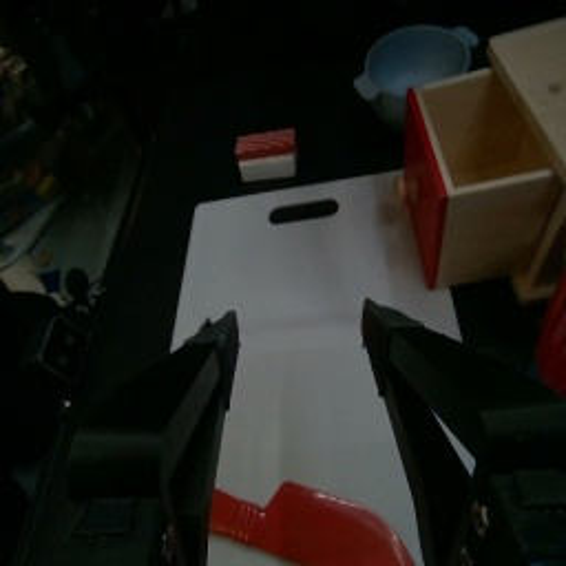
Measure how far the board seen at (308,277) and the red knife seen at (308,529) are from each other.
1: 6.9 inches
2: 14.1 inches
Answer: 1
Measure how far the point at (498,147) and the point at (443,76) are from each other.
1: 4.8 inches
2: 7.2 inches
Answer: 1
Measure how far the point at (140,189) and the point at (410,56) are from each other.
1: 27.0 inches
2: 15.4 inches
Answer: 2
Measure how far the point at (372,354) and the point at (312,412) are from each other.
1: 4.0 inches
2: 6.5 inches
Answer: 2
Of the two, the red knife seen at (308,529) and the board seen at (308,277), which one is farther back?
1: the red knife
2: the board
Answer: 2
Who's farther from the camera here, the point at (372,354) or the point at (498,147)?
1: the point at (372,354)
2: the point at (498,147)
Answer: 2
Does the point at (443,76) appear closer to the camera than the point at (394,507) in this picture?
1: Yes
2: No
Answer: 2
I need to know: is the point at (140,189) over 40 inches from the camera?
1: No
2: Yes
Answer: 1
